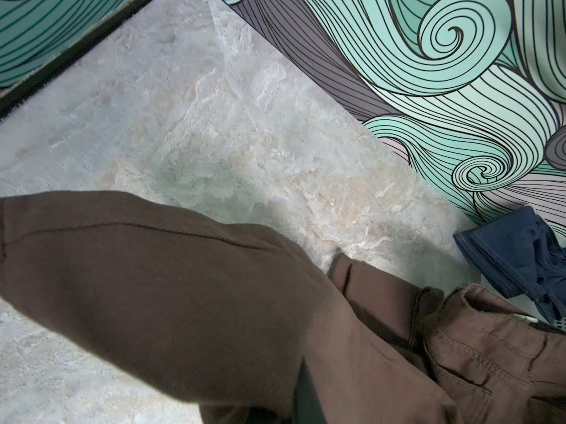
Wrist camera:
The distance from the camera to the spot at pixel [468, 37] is 0.382 meters.
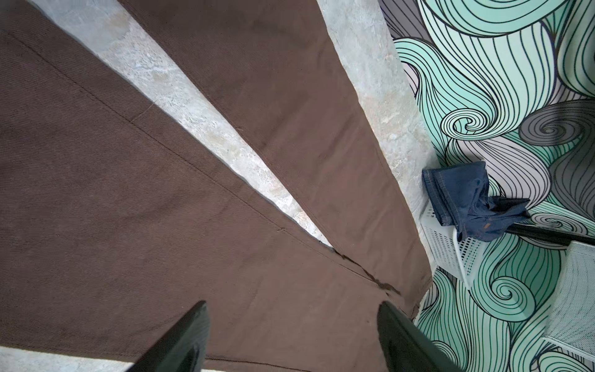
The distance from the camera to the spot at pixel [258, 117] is 0.281 meters.
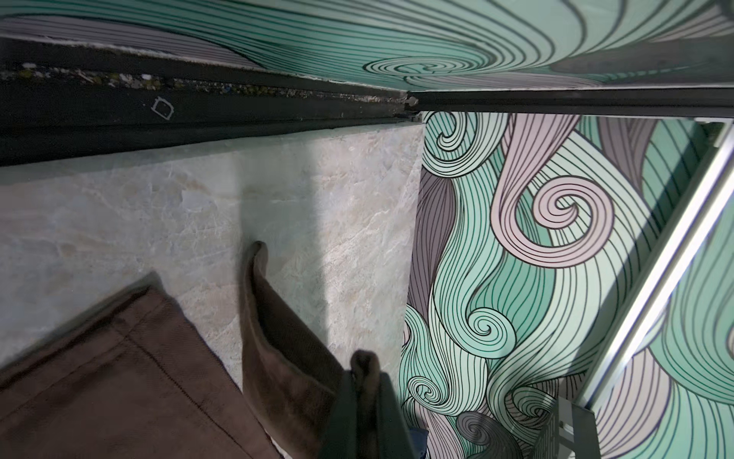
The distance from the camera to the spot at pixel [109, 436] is 0.155 meters.
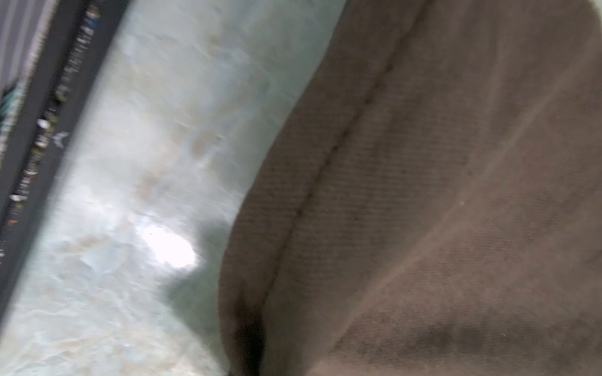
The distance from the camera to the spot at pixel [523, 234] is 0.111 meters.
